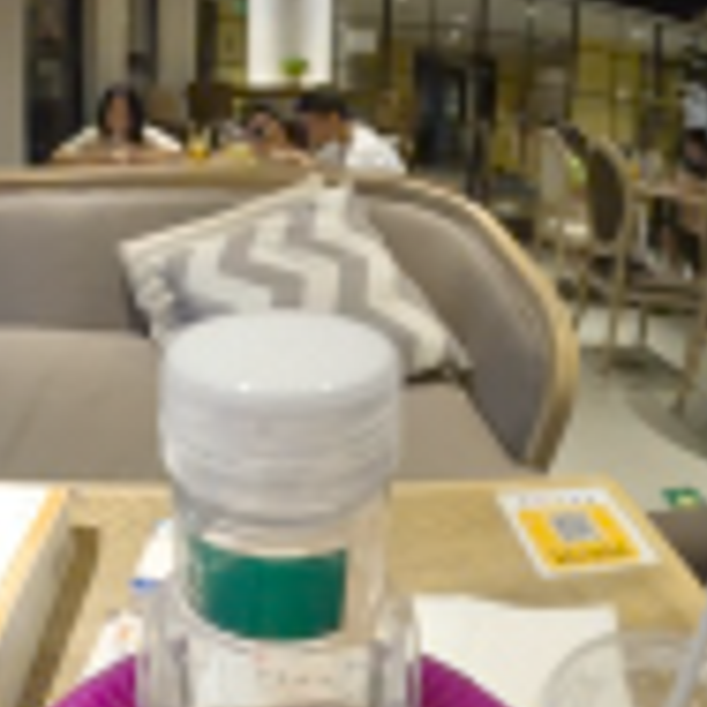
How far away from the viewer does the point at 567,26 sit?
18.159 feet

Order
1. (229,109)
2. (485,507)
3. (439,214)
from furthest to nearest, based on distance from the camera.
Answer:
(229,109)
(439,214)
(485,507)

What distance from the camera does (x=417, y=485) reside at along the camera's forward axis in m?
0.486

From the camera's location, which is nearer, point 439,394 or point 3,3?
point 439,394

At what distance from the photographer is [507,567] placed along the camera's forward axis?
1.309ft

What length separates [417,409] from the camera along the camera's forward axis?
3.467 ft

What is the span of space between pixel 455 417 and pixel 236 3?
5.714 metres

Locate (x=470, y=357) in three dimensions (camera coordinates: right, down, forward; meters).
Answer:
(0.206, 0.004, 1.148)

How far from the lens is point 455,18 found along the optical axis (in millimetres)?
5501

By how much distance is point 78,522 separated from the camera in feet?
1.310

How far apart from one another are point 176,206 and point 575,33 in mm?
5692

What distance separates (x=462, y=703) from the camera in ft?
0.383

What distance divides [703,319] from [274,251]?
1.798 meters

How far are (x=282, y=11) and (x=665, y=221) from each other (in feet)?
10.136

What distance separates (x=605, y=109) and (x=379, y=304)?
575.0cm

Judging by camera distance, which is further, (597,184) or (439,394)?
(597,184)

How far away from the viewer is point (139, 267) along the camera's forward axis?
119.4 centimetres

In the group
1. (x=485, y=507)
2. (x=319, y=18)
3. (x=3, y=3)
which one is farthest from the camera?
(x=319, y=18)

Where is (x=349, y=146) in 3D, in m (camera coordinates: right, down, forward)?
(-0.002, -0.852, 2.619)

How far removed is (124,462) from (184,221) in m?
0.573

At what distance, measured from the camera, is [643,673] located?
0.186 m

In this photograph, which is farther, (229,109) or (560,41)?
(560,41)

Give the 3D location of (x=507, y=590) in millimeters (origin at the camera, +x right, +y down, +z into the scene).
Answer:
(97, 143, 378)
